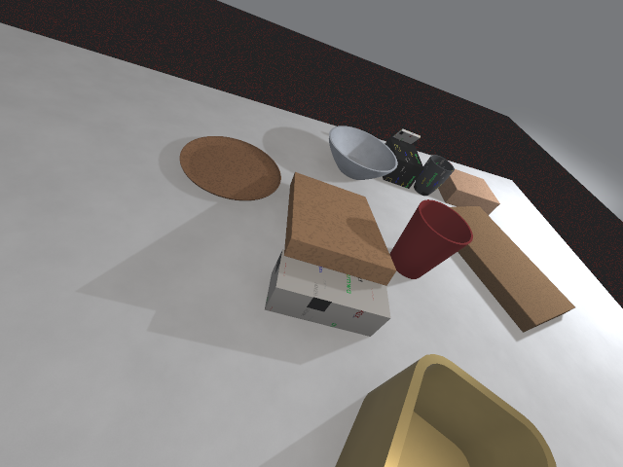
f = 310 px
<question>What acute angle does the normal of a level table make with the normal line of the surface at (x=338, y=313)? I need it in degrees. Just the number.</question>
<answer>90</answer>
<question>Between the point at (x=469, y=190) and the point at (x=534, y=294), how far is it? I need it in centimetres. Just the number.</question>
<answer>25</answer>
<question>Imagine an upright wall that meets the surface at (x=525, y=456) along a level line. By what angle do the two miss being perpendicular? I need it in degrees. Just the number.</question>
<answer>90</answer>
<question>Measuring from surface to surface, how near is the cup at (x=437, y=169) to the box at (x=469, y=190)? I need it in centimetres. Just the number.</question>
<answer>3</answer>
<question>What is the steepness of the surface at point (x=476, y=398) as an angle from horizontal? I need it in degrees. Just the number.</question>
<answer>90</answer>
